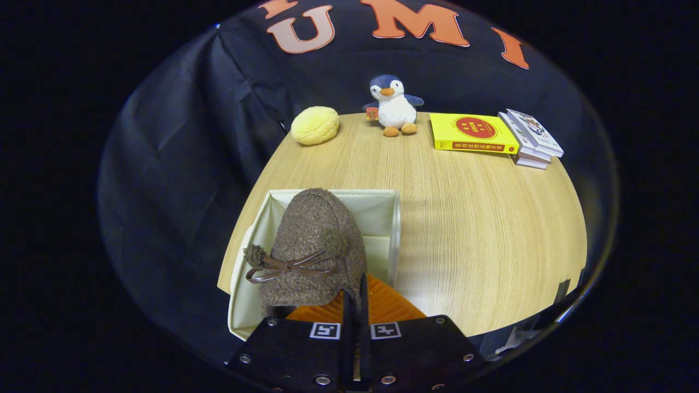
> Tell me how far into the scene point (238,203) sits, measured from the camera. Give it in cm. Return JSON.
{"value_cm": 84.2}
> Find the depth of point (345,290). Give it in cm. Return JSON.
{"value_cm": 11.2}
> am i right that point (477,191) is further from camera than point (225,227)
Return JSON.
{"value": false}
